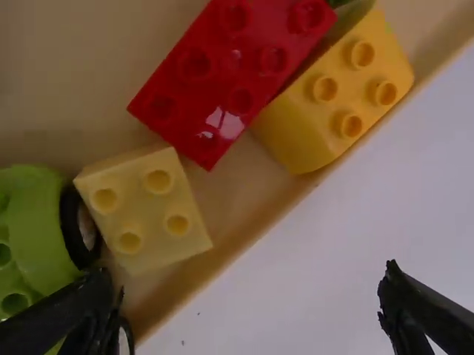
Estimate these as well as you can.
[request] Looking from the camera, where would a wedge on the yellow block at pixel column 351, row 86 stop it from drifting sideways into the longer red block at pixel column 235, row 55, left or right?
[reply] left
[request] A horizontal scan of the image sees the yellow block at pixel column 351, row 86 before the longer red block at pixel column 235, row 55. At which edge, right or left, does the scan finish?
[reply] left
